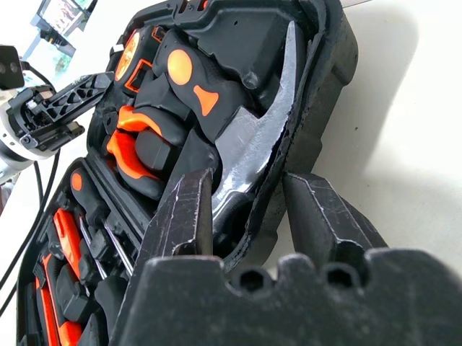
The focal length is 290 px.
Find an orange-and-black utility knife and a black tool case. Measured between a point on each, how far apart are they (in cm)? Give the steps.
Orange-and-black utility knife: at (214, 97), depth ≈ 14.6 cm
Black tool case: at (241, 32), depth ≈ 15.0 cm
Difference in the image plane ≈ 3.8 cm
Depth difference = 15.0 - 14.6 = 0.4 cm
Distance = √(difference in the image plane² + depth difference²) = √(3.8² + 0.4²) = 3.8 cm
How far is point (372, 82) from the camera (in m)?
0.124
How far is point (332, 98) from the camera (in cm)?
12.3
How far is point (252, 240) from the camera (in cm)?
9.4
